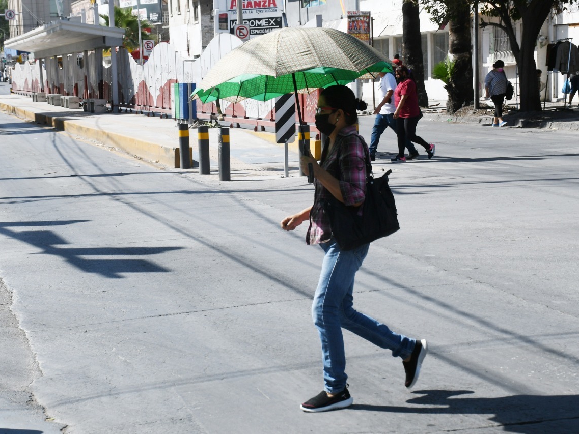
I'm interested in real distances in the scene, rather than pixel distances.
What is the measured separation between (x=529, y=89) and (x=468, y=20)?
13.1 feet

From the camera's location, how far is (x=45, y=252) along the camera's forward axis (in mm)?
8681

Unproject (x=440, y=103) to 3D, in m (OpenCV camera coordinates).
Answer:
(6.58, -4.98, 35.82)

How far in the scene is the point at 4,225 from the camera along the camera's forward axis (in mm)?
10419

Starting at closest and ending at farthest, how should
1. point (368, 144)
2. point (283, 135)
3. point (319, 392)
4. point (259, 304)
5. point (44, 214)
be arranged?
point (319, 392) < point (259, 304) < point (44, 214) < point (283, 135) < point (368, 144)

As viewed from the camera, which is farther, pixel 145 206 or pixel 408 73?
pixel 408 73

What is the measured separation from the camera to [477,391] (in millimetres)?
4547

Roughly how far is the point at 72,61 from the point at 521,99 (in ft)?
86.2

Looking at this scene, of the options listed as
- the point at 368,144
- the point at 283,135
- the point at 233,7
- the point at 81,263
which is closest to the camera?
the point at 81,263

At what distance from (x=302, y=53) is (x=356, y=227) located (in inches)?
41.3

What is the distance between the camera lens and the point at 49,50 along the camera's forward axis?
4564cm

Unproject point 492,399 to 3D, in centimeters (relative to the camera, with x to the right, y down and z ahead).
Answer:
(109, 99, 443)

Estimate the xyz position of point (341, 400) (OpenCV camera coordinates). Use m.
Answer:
(0.28, 0.97, 4.35)

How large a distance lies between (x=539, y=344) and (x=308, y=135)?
21.0 ft

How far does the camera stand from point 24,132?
27.5 m

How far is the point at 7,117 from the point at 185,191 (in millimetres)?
27638

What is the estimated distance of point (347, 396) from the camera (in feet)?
14.3

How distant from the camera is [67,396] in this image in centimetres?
471

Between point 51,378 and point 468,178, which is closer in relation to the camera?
point 51,378

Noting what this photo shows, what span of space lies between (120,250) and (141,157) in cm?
1005

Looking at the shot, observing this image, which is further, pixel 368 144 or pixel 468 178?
pixel 368 144

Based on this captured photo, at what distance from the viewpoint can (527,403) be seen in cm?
436

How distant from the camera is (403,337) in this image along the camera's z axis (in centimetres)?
457
